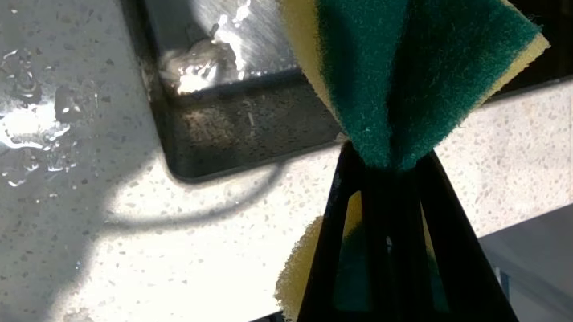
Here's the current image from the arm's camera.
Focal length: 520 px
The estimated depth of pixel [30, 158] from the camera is 28.6cm.
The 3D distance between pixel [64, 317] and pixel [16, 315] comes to 2.4cm.
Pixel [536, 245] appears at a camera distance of 79.3cm.
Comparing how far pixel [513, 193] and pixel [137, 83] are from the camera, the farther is pixel [513, 193].
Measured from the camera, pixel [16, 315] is 30.2cm away.
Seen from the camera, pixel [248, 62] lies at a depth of 51.7cm.
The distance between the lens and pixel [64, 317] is 31.0cm.
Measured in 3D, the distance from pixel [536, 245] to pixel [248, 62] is 56.3cm.
